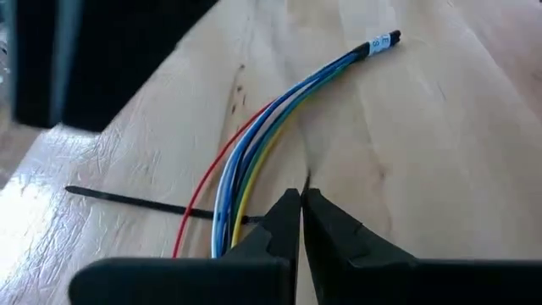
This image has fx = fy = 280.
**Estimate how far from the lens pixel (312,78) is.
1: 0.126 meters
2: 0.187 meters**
2

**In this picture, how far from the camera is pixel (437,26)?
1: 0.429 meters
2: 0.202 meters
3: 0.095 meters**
2

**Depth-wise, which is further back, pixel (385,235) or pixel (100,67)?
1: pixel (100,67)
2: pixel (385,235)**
2

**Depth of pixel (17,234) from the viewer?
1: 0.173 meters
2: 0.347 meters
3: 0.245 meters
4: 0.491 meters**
1

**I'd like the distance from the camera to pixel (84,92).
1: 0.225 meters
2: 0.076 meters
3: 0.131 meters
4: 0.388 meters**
2

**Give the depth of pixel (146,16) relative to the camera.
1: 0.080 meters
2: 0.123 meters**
1

